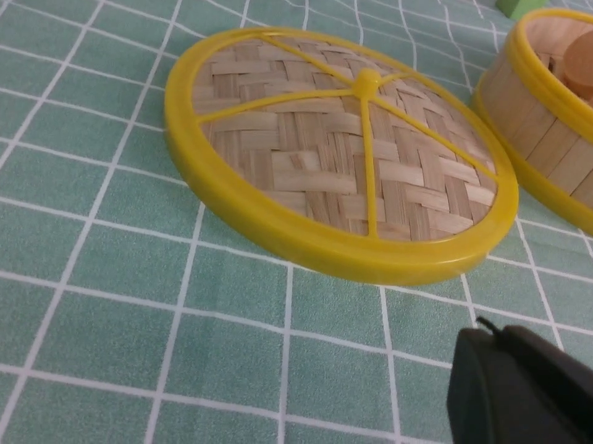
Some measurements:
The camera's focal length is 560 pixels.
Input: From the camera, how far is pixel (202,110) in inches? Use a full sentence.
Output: The distance between the camera and pixel (202,110) comes out to 12.0 inches.
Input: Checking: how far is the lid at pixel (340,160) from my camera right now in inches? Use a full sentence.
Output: The distance between the camera and the lid at pixel (340,160) comes out to 11.6 inches.
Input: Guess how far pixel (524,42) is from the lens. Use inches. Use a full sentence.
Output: Pixel (524,42) lies at roughly 15.1 inches from the camera.
